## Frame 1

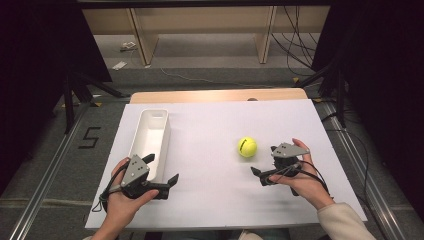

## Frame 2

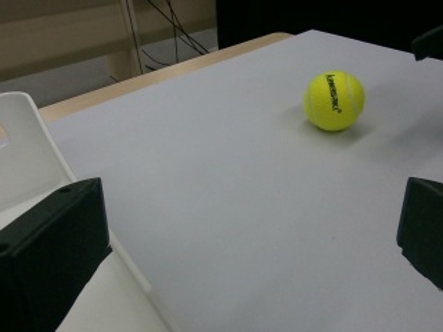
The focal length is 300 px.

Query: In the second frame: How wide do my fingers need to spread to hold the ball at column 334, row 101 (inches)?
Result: 2.6 inches
